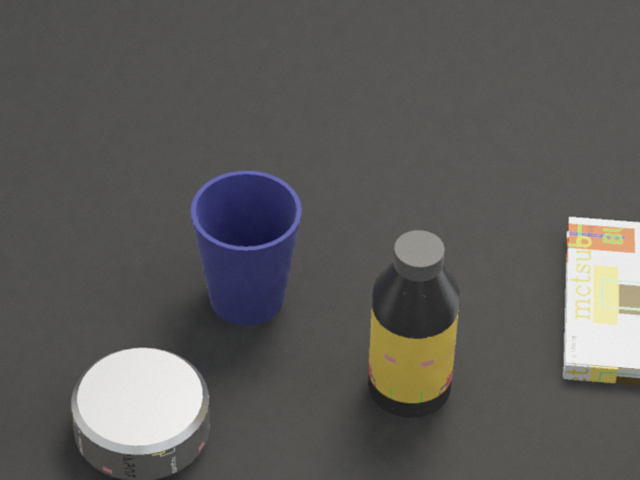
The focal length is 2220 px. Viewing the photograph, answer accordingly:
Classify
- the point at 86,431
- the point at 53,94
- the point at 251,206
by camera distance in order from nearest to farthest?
1. the point at 86,431
2. the point at 251,206
3. the point at 53,94

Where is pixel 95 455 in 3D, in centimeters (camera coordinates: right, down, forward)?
(-13.8, 13.2, 136.3)

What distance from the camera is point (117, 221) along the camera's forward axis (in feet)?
5.000

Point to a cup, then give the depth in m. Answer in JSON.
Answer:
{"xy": [246, 222], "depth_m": 1.465}

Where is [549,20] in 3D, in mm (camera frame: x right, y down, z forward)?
(173, -165, 1674)

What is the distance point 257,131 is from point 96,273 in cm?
17.4

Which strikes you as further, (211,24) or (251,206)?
(211,24)

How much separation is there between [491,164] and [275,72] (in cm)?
17.9

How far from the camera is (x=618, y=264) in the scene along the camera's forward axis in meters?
1.484

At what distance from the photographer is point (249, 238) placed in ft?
4.833

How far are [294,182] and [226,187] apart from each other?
0.119 m

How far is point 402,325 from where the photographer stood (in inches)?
53.07

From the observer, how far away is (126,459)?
4.436ft

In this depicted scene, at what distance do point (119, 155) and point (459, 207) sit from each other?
24.2 centimetres

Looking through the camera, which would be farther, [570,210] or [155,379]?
[570,210]

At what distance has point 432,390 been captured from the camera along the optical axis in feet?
4.579

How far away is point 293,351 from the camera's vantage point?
1.447 m

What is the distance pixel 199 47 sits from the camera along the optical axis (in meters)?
1.647

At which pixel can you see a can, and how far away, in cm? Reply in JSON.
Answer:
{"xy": [141, 414], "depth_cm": 136.4}
